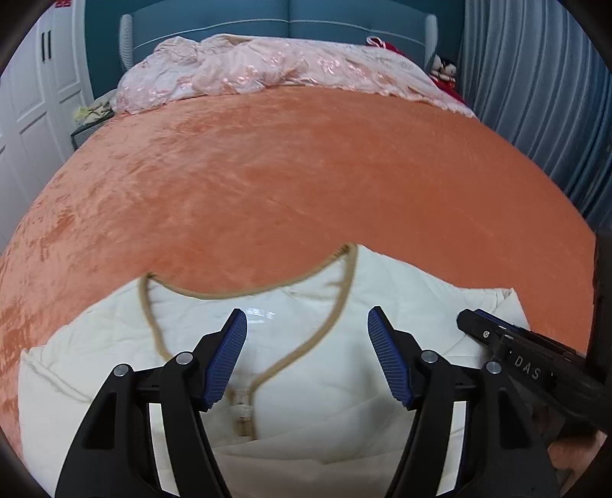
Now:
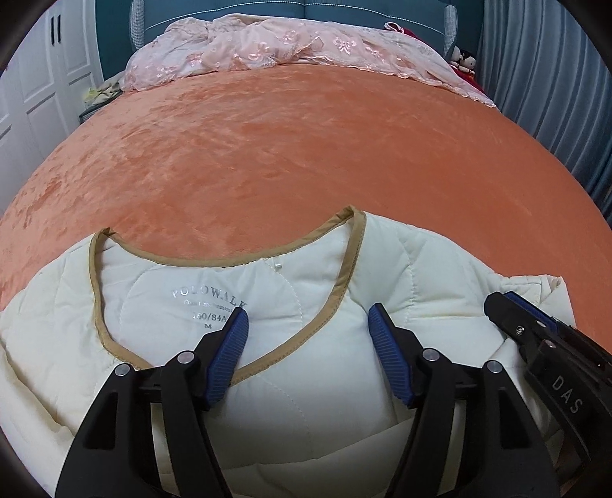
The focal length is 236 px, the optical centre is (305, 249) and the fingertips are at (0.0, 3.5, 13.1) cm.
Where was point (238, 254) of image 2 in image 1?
[263, 287]
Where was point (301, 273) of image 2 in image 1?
[309, 297]
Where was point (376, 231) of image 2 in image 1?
[367, 260]
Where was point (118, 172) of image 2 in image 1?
[137, 213]
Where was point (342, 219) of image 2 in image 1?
[338, 257]
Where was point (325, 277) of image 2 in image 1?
[327, 299]
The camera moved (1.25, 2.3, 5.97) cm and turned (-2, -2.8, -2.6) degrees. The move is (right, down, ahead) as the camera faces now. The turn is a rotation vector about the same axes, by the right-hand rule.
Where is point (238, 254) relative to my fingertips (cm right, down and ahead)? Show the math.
In image 1: (263, 287)
Lens distortion: small
Without the rotation = (263, 287) rotated by (2, 2.8, 2.6) degrees = (274, 277)
Disparity in x = 274 − 238 = 36 px
Pixels from centre = 274 − 305 = -31 px
Depth = (focal length × move right − pixels from centre × move ahead) / disparity = (236 × 1.25 − (-31) × 5.97) / 36 = (295 − (-185.07)) / 36 = 480.07 / 36 = 13.3 cm
Right of the camera = (x − centre x) × depth / focal length = (238 − 305) × 13.3 / 236 = -3.8 cm
Down from the camera = (y − centre y) × depth / focal length = (254 − 249) × 13.3 / 236 = 0.3 cm
From the fingertips = (right, down, depth) − fingertips = (-3.8, 0.3, 13.3) − (0.0, 3.5, 13.1) = (-3.8, -3.2, 0.2) cm
Between the fingers? no
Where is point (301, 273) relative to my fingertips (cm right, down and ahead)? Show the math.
In image 1: (309, 297)
Lens distortion: small
Without the rotation = (309, 297) rotated by (2, 2.8, 2.6) degrees = (319, 289)
Disparity in x = 319 − 301 = 18 px
Pixels from centre = 319 − 305 = 14 px
Depth = (focal length × move right − pixels from centre × move ahead) / disparity = (236 × 1.25 − 14 × 5.97) / 18 = (295 − 83.58) / 18 = 211.42 / 18 = 11.7 cm
Right of the camera = (x − centre x) × depth / focal length = (301 − 305) × 11.7 / 236 = -0.2 cm
Down from the camera = (y − centre y) × depth / focal length = (273 − 249) × 11.7 / 236 = 1.2 cm
From the fingertips = (right, down, depth) − fingertips = (-0.2, 1.2, 11.7) − (0.0, 3.5, 13.1) = (-0.2, -2.3, -1.4) cm
Between the fingers? no
